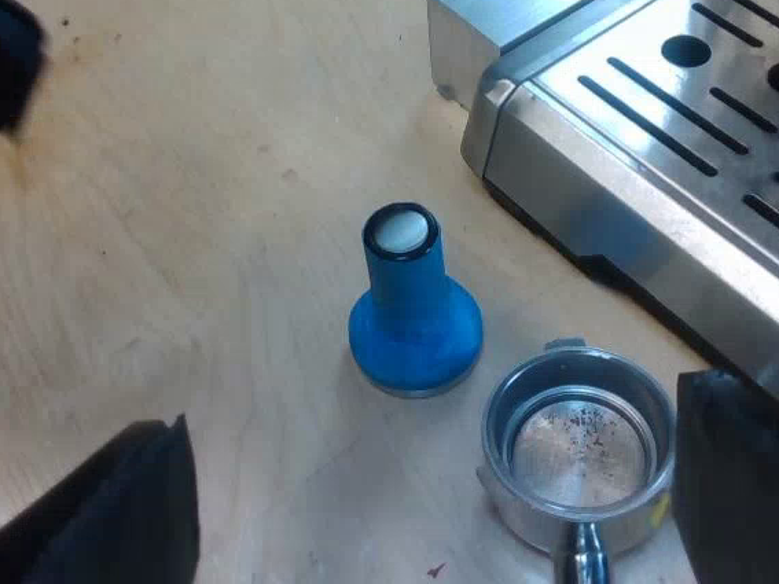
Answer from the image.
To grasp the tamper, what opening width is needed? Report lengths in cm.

4.4cm.

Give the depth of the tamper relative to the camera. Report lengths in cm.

28.7cm.

